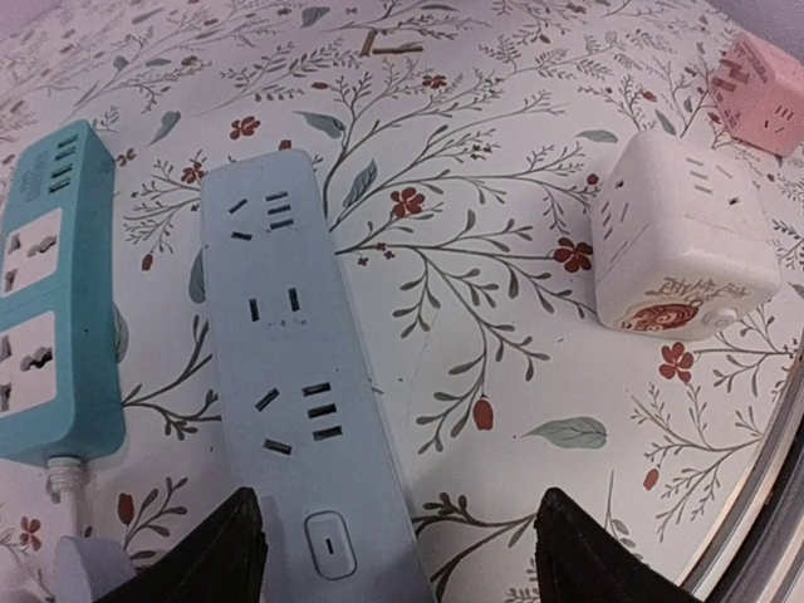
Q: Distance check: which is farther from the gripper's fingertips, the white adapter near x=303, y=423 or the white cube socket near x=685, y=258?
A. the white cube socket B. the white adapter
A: A.
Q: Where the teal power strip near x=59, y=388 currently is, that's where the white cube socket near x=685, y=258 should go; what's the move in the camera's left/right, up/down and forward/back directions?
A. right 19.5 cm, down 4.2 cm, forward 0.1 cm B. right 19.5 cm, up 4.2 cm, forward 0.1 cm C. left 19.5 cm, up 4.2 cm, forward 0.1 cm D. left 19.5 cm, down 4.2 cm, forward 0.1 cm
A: D.
